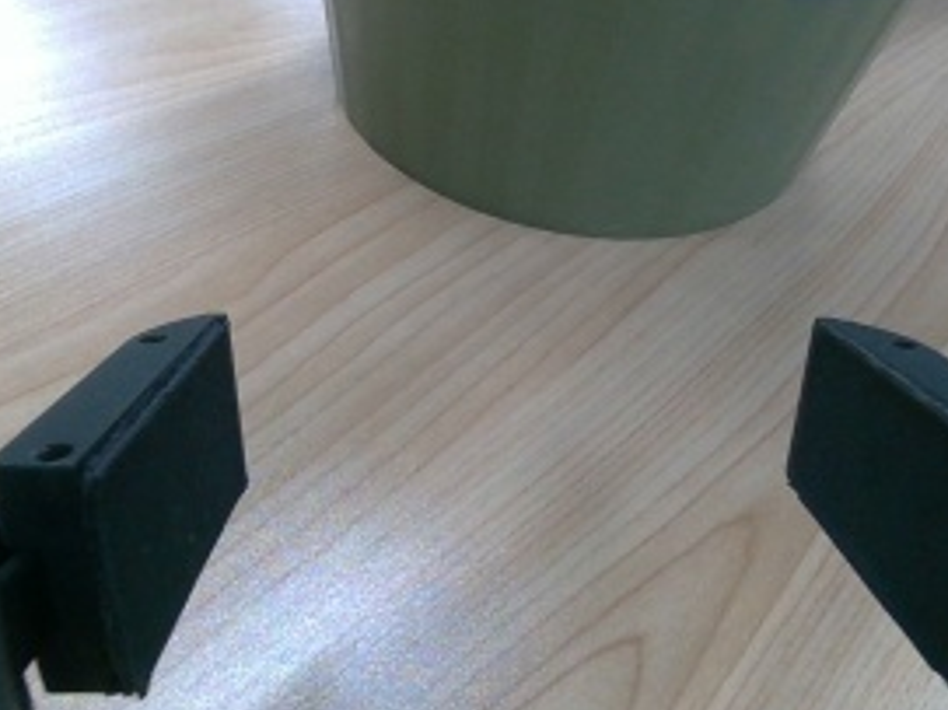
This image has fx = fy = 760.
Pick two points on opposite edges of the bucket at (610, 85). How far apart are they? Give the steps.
Physical span ≈ 14.7 cm
Opposite edges: (341, 101), (844, 101)
Span in pixels = 844 - 341 = 503 px
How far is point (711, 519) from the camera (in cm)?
16.4
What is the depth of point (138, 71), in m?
0.24
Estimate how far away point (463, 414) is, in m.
0.17
